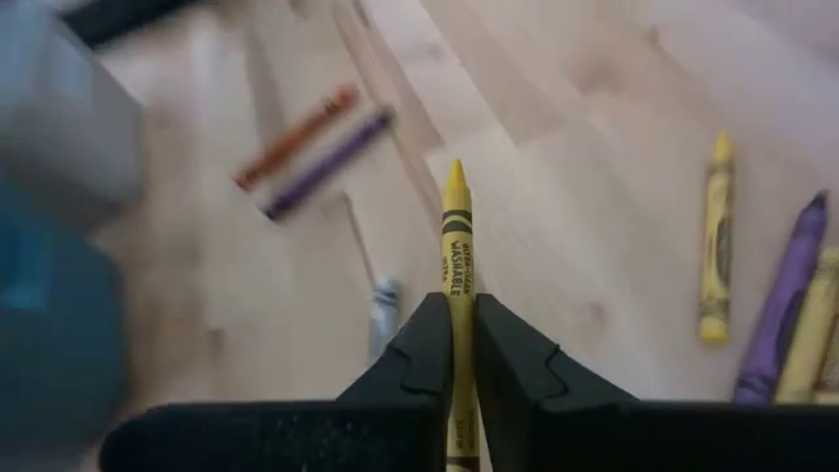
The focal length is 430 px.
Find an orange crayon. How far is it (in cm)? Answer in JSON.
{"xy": [296, 137], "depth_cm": 25.0}
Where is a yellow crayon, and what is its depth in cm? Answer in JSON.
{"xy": [455, 282], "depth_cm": 10.4}
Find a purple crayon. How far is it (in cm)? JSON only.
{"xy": [328, 163], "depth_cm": 23.4}
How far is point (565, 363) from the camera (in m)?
0.070
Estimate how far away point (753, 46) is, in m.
0.201
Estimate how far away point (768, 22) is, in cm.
20.5
